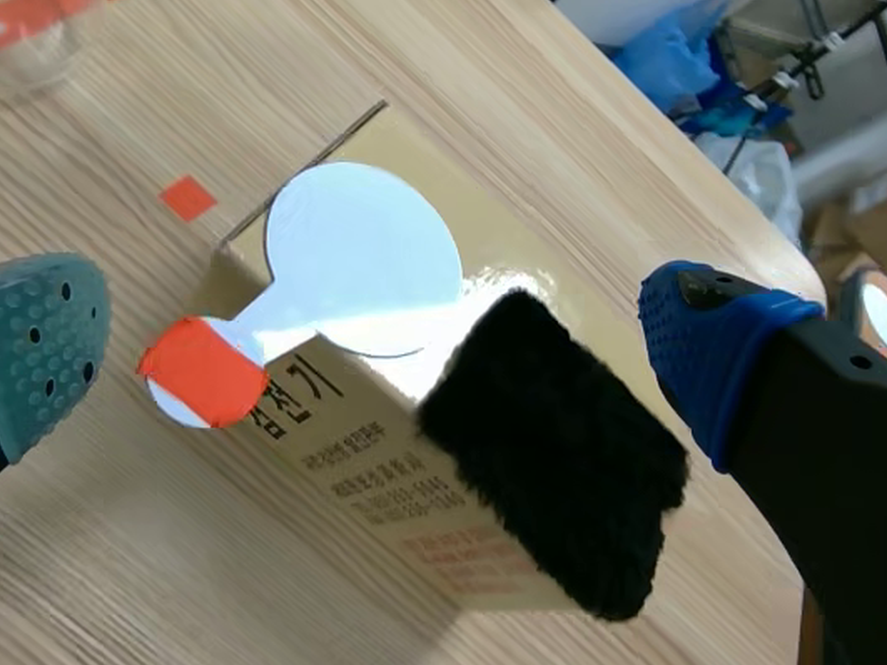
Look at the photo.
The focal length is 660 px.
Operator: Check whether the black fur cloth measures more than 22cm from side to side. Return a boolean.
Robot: false
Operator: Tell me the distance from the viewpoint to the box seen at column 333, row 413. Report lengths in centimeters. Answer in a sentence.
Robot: The distance between the lens and the box seen at column 333, row 413 is 22.5cm.
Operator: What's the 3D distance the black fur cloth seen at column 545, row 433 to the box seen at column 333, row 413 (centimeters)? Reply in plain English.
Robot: Straight-line distance, the black fur cloth seen at column 545, row 433 to the box seen at column 333, row 413: 7.2cm.
